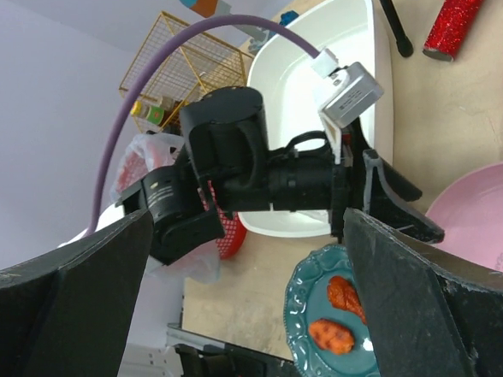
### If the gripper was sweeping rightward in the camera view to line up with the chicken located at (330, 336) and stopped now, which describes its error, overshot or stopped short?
Stopped short.

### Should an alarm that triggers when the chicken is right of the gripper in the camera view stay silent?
No.

